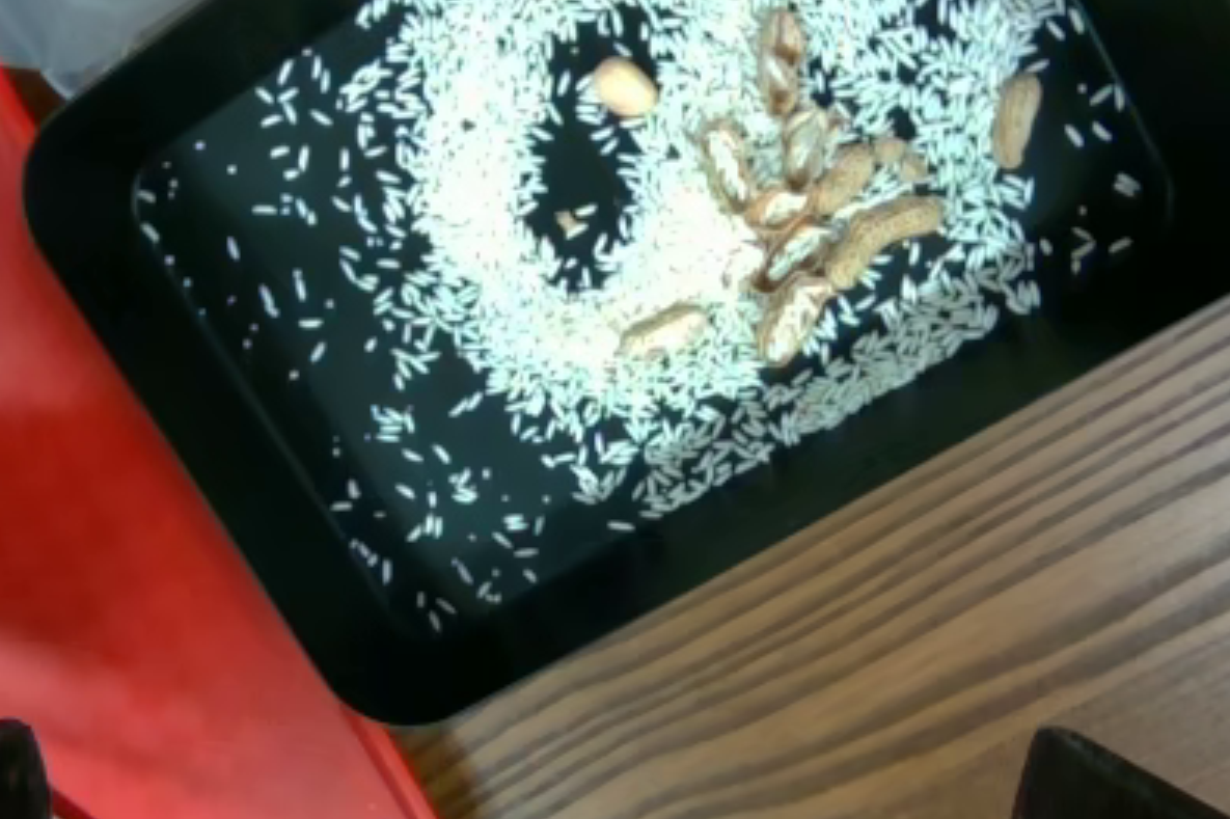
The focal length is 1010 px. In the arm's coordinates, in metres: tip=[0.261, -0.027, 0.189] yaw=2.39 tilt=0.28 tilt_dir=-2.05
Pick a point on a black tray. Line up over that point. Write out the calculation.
Black tray: pixel (1219, 141)
Where the gripper would land: (586, 419)
Offset right in the picture ~ 0.154 m
Offset up in the picture ~ 0.075 m
Picture right, in the arm's axes = (cos(yaw), sin(yaw)) = (cos(2.39), sin(2.39)) = (-0.731, 0.683)
Picture up, in the arm's axes = (-sin(yaw), cos(yaw)) = (-0.683, -0.731)
Move = offset right * picture right + offset up * picture up = 0.154 * (-0.731, 0.683) + 0.075 * (-0.683, -0.731) = (-0.164, 0.050) m
New position = tip + move = (0.261, -0.027) + (-0.164, 0.050) = (0.097, 0.023) m
Distance to move = sqrt((-0.164)**2 + 0.050**2) = 0.171 m
Lined up already (within 0.02 m)? 0.171 >= 0.02, so no
